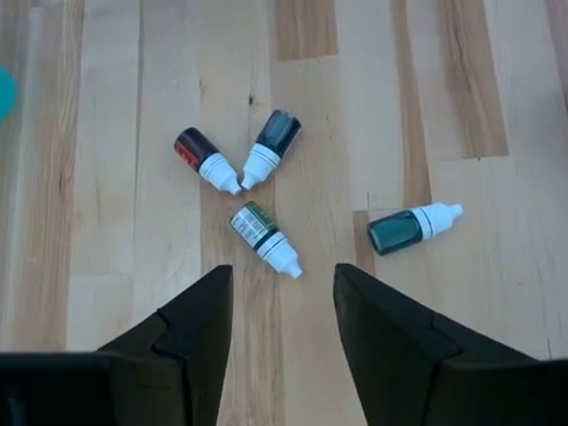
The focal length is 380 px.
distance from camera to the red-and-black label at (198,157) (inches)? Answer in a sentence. From the lens, the red-and-black label at (198,157) is about 8.7 inches away.
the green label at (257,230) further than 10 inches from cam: Nope
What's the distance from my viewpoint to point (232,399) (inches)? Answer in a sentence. Point (232,399) is at a depth of 8.3 inches.
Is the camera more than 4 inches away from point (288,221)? Yep
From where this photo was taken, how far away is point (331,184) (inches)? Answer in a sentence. As far as I can tell, point (331,184) is 9.0 inches from the camera.
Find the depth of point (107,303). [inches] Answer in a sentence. Point (107,303) has a depth from the camera of 8.9 inches.
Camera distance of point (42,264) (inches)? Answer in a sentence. Point (42,264) sits 9.2 inches from the camera.
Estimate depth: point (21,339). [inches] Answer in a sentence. The distance from the camera to point (21,339) is 8.9 inches.
